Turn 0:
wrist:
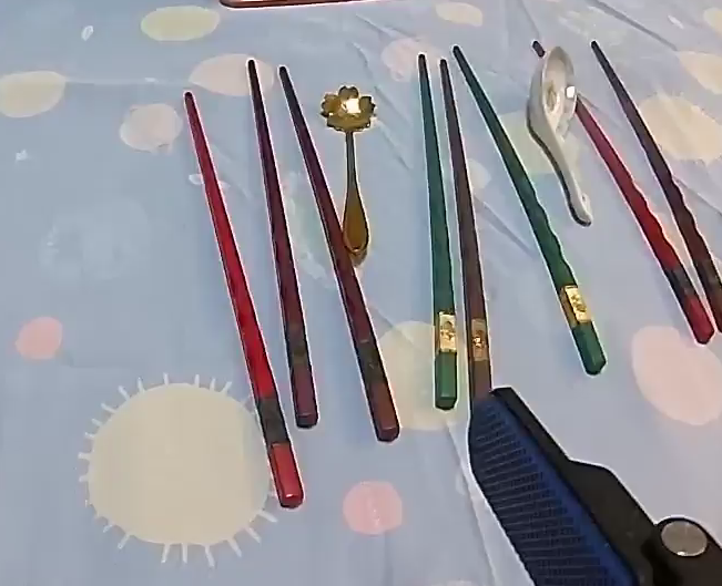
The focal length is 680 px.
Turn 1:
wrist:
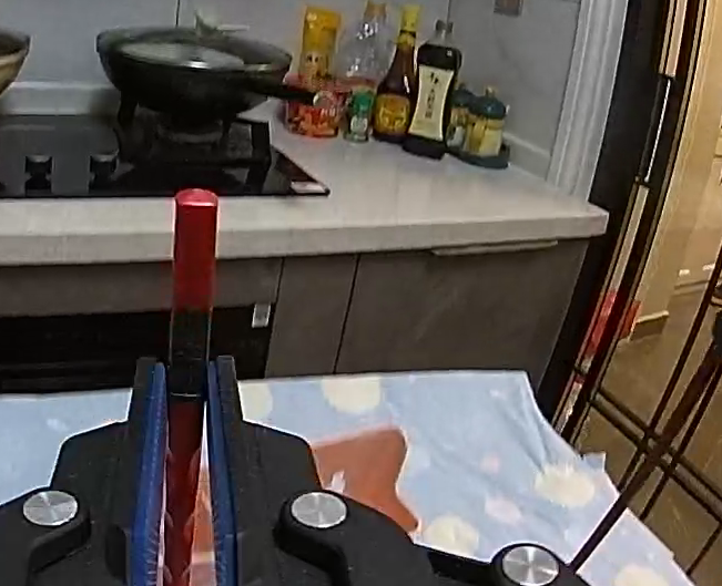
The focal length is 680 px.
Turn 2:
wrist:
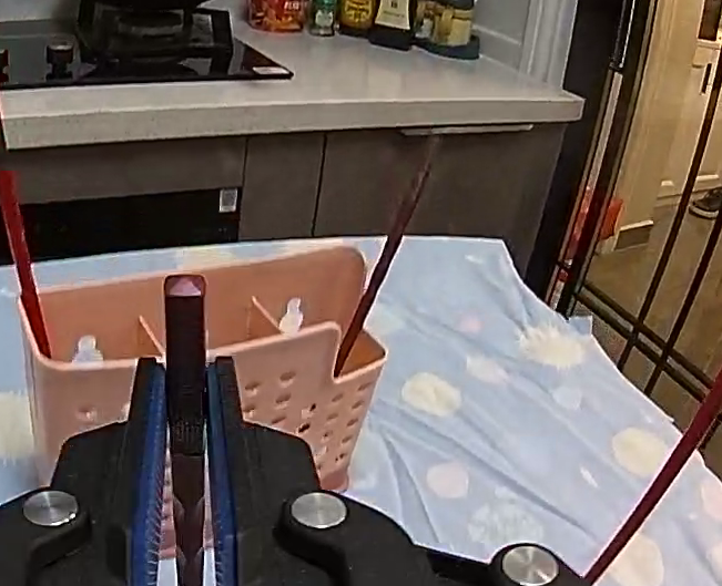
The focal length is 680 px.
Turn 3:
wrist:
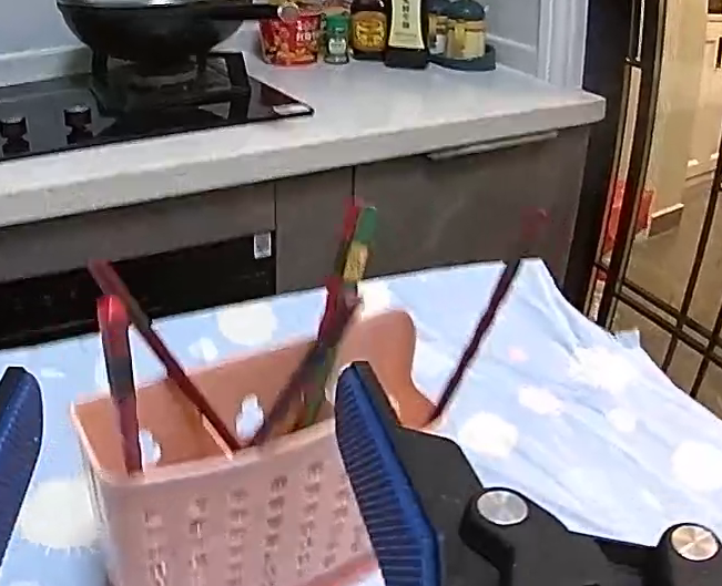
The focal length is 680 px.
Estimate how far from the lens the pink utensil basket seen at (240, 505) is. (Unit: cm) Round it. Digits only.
29
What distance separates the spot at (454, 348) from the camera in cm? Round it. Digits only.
60
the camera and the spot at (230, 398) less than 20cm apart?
no
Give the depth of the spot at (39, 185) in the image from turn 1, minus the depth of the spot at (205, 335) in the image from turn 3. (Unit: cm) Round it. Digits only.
27
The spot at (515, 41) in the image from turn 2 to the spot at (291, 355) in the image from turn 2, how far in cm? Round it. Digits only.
112
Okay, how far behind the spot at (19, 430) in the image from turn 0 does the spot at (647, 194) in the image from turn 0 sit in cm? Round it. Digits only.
11
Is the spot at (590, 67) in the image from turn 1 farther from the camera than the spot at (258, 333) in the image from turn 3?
yes
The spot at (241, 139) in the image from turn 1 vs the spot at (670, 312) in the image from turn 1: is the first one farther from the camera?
no
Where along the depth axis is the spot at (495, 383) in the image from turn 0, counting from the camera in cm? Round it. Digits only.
25
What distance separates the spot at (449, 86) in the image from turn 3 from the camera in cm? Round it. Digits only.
114
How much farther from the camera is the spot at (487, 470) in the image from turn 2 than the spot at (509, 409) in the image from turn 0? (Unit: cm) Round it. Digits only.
34
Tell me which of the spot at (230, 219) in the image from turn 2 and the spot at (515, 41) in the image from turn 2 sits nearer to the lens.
spot at (230, 219) in the image from turn 2
